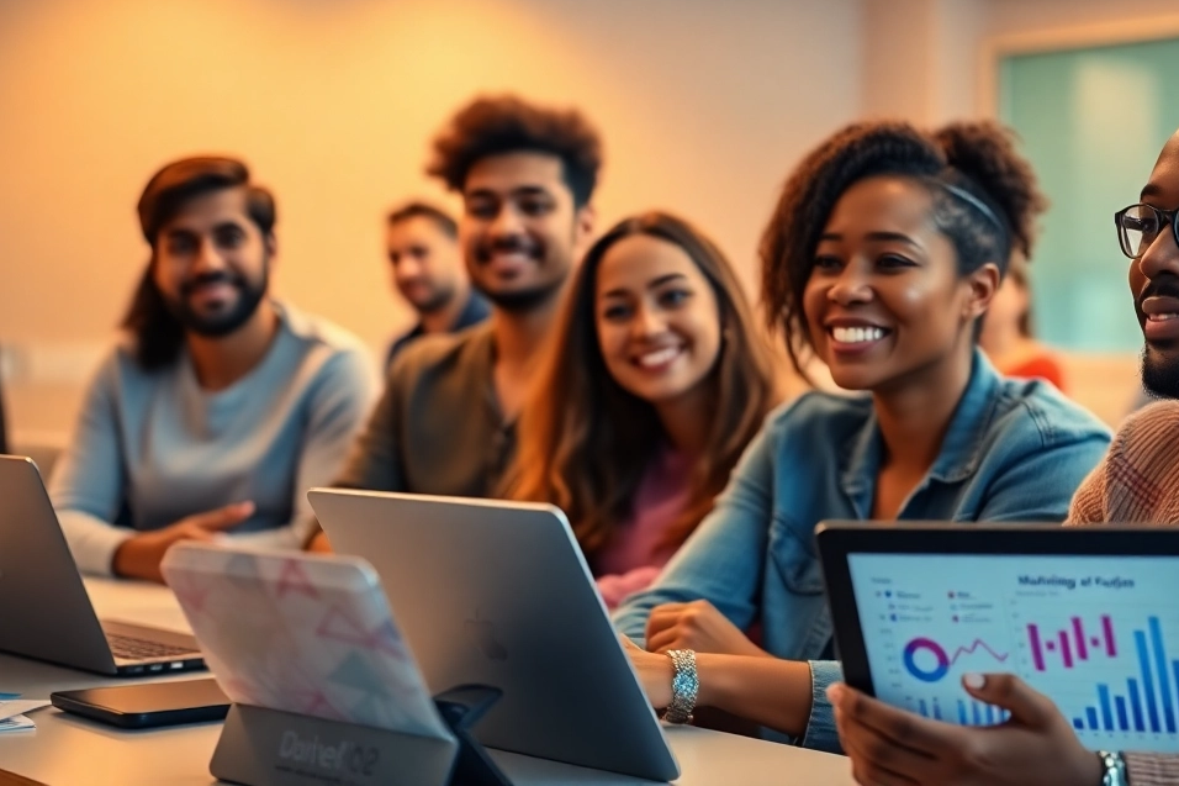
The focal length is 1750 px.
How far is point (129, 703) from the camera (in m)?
1.813
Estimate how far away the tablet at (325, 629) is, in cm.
143.7
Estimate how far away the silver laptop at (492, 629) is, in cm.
153.7
